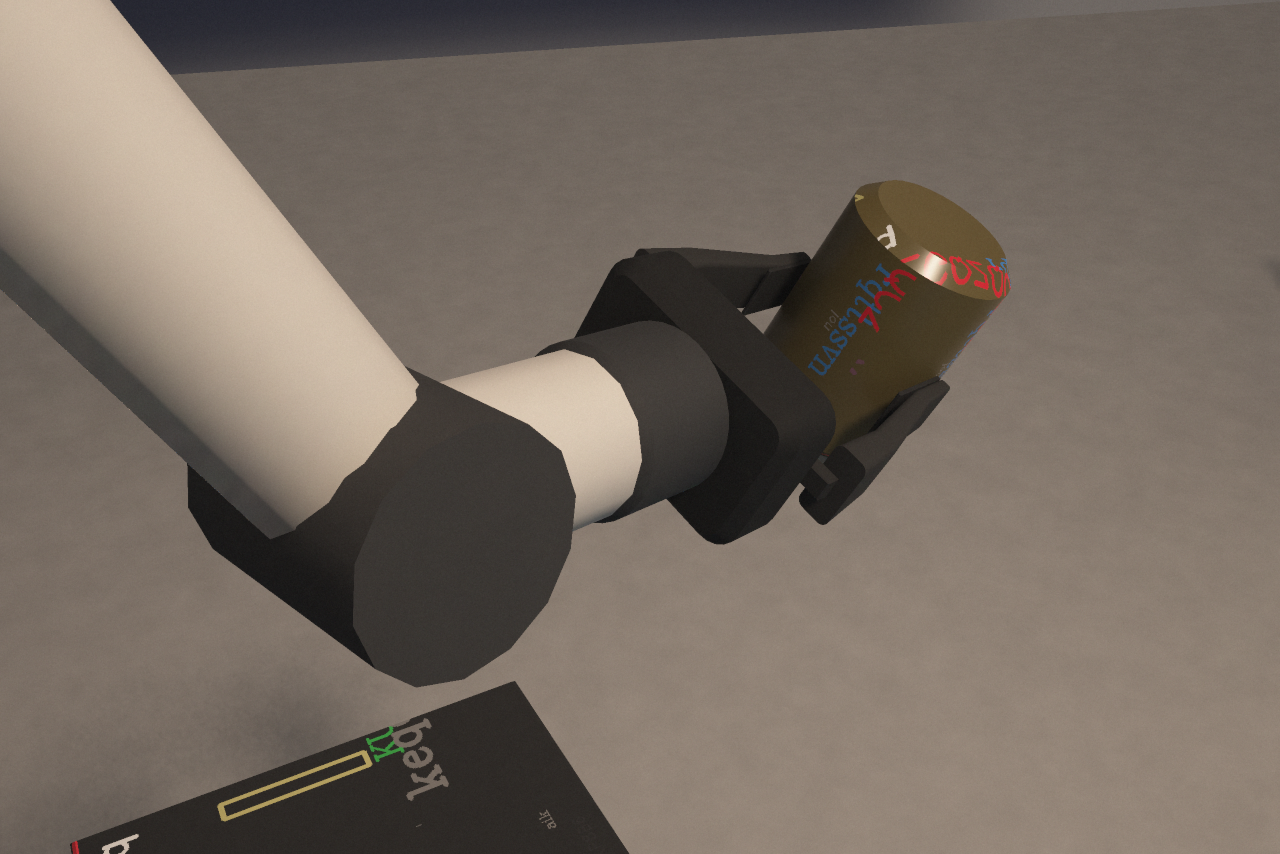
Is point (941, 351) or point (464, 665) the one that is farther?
point (941, 351)

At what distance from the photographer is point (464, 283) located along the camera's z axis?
8.169 feet

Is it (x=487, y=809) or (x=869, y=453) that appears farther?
(x=869, y=453)

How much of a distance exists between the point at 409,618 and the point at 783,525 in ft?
4.737

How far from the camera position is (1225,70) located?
3676 mm

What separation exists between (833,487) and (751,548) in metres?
1.267

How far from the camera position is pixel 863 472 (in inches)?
15.12

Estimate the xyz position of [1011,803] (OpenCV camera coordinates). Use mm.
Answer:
(374, 379, 1245)

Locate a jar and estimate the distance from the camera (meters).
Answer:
(889, 300), 0.428 meters

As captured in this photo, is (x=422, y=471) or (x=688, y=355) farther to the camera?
(x=688, y=355)

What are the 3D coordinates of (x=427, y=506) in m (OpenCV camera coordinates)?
(-0.046, 0.017, 0.266)

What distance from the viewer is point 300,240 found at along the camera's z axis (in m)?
0.258

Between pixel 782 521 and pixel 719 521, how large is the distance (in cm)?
133.5

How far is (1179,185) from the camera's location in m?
2.817

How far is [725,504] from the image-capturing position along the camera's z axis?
0.378 meters

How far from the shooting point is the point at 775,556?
64.19 inches

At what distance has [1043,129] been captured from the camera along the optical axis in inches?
127.43

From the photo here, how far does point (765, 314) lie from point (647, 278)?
1938mm
